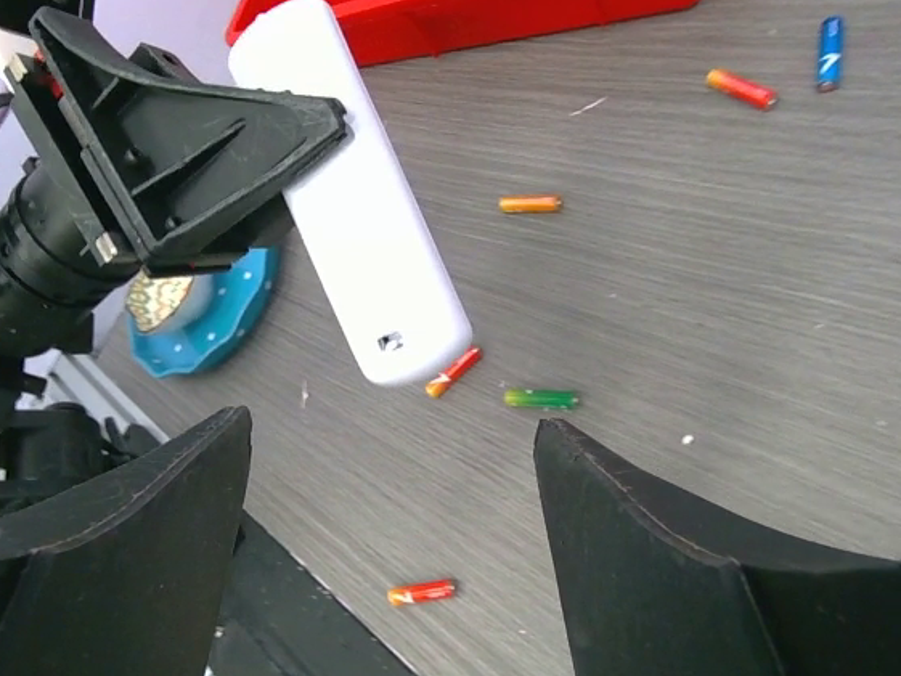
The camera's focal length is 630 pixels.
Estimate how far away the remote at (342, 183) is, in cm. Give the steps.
Real span: about 14.0 cm
Opposite edges: (268, 13), (428, 377)
Apparent span = sqrt((428 - 268)^2 + (377 - 13)^2) = 398 px
Distance from the camera = focal length * real span / apparent span = 630 * 14.0 / 398 = 22.2 cm
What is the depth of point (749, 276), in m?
0.332
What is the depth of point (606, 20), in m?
0.433
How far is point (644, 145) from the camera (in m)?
0.393
